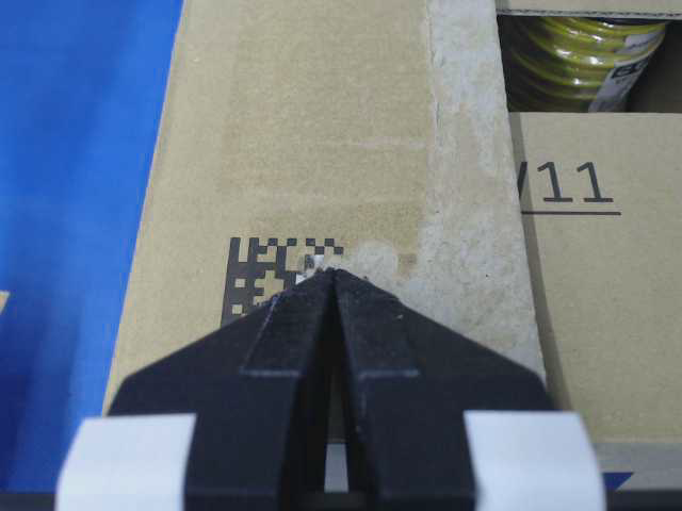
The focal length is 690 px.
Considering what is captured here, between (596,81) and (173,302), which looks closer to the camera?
(173,302)

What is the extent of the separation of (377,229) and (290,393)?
85mm

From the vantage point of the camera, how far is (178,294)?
6.23 inches

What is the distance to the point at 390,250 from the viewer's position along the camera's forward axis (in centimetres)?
16.6

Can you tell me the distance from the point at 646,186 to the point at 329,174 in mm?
83

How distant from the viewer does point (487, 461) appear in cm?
7.9

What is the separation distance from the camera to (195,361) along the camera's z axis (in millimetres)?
104

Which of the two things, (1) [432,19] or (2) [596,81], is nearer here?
(1) [432,19]

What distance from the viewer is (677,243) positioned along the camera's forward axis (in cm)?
17.1

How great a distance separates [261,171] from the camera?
17.7cm

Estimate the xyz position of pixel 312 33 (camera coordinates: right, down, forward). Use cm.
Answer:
(-0.7, -6.8, 20.3)

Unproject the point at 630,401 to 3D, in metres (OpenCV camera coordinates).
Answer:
(0.065, 0.030, 0.152)

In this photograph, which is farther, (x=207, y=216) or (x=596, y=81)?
(x=596, y=81)

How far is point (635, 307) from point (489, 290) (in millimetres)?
36

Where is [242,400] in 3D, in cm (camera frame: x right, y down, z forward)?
(-1.2, 1.8, 9.0)

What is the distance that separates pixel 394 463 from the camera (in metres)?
0.08

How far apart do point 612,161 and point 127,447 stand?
0.499 ft

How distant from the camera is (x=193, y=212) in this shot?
0.17 metres

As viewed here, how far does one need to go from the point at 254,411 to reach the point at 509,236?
0.10 metres

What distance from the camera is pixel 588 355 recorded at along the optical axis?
0.16m

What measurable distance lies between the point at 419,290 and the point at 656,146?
8.2 centimetres
